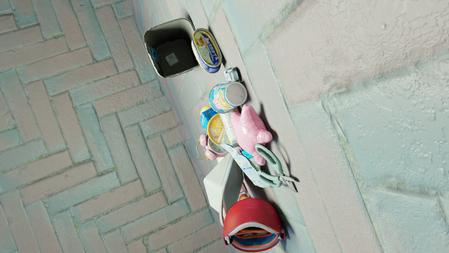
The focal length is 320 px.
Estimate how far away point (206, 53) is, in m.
1.020
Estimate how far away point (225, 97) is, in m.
0.928
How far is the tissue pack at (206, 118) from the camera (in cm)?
128.6
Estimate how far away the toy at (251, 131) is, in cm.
93.4
